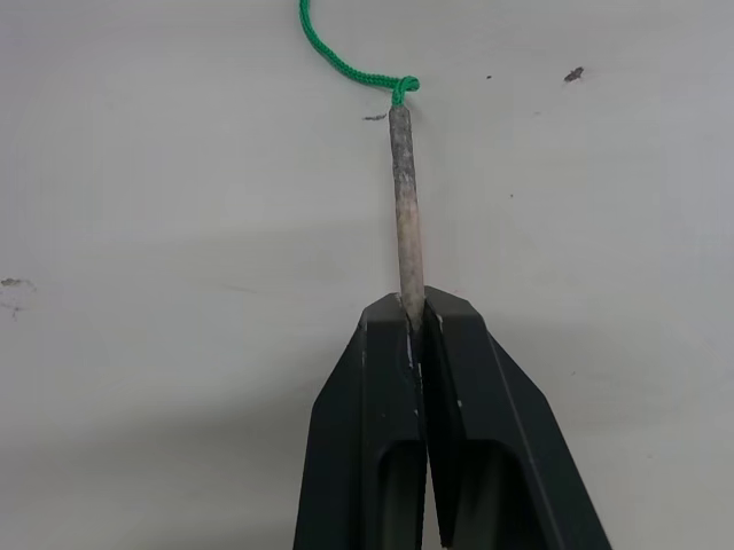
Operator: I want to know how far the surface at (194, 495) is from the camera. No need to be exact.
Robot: 0.09 meters
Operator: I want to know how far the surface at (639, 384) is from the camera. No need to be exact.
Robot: 0.10 meters
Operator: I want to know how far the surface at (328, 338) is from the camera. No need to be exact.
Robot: 0.10 meters
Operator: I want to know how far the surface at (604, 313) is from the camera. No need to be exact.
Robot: 0.11 meters
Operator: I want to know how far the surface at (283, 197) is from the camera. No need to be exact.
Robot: 0.11 meters
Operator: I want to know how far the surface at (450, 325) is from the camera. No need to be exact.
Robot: 0.08 meters
